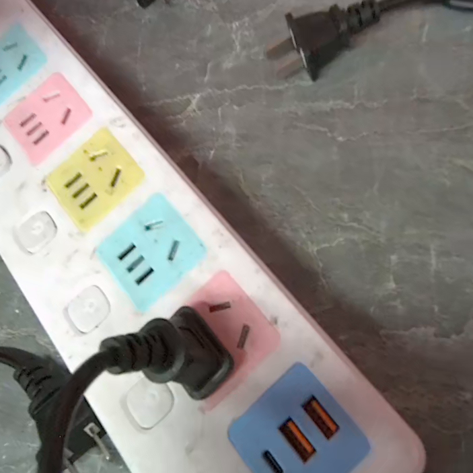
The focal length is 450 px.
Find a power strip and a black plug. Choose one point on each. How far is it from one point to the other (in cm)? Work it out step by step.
Power strip: pixel (270, 470), depth ≈ 14.6 cm
Black plug: pixel (175, 350), depth ≈ 13.7 cm
Gap in the image plane ≈ 4.7 cm
Depth gap = 14.6 - 13.7 = 0.9 cm
Straight-line distance = sqrt(gap in the image plane^2 + depth gap^2) = sqrt(4.7^2 + 0.9^2) = 4.8 cm
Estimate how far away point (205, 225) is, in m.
0.173
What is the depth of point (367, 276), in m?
0.185
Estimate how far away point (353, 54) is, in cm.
21.8
